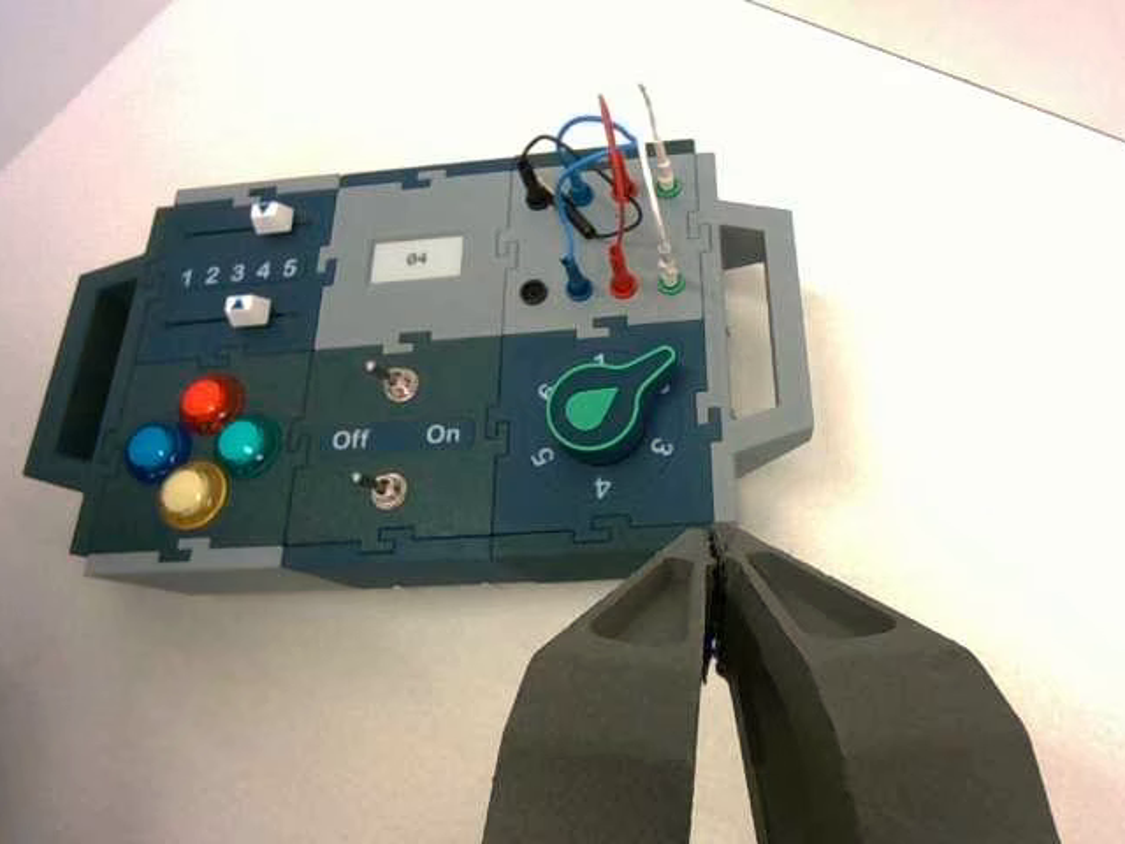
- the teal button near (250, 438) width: 26 mm
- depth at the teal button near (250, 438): 352 mm
